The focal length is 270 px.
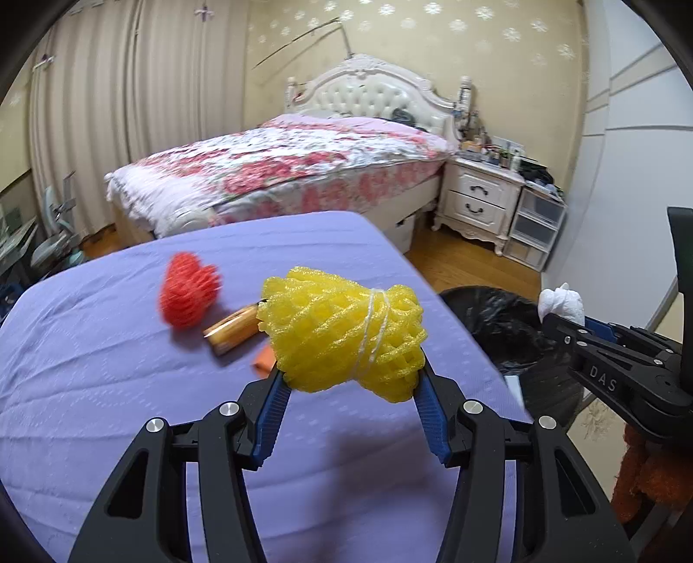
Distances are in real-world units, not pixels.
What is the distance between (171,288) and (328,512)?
0.205 meters

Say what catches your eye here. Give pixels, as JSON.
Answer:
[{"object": "desk", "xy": [130, 390]}]

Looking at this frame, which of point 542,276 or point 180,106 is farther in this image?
point 180,106

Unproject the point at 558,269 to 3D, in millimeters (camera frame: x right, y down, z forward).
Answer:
(1143, -122, 1130)

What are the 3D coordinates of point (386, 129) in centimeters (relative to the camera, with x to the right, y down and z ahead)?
(23.9, -106.4, 150.8)

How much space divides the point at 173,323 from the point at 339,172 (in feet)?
2.405

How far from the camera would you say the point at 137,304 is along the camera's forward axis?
0.762 feet

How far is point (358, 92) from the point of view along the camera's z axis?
73.52 inches

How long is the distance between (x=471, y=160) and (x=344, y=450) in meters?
1.847

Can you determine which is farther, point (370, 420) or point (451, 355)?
point (451, 355)

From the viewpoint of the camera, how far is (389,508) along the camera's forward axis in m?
0.115

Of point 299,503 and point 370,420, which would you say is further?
point 370,420

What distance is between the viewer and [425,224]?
5.976ft

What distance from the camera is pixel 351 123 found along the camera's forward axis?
5.543ft

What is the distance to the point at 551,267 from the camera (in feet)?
4.415

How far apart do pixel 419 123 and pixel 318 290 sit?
2.201 metres

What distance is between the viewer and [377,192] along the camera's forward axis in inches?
39.90

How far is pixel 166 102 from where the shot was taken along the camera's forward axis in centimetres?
163.4
